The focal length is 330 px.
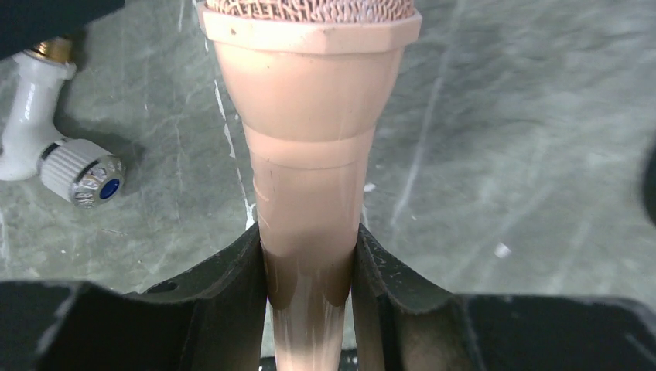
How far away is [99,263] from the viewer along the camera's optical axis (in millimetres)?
253

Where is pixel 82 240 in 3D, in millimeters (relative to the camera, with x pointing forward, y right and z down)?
(247, -183, 40)

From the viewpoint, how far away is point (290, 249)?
0.344ft

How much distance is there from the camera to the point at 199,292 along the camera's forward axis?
0.072m

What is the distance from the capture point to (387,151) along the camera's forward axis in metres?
0.216

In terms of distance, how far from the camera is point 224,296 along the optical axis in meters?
0.073

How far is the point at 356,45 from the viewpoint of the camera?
2.49 inches

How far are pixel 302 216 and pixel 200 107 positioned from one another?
149 mm

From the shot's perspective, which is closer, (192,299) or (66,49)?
(192,299)

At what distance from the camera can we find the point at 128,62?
204mm

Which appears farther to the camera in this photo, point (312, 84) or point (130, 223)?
point (130, 223)

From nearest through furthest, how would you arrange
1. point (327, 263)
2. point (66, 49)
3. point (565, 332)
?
point (565, 332)
point (327, 263)
point (66, 49)

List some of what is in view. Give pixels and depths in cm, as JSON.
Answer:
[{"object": "white valve", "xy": [46, 131], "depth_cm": 20.4}]

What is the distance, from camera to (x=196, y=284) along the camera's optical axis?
0.077 m

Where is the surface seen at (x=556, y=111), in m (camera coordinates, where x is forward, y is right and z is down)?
(0.203, 0.141, -0.047)

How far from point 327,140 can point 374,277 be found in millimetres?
38

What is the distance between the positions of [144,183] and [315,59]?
8.21 inches

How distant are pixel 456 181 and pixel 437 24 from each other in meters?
0.097
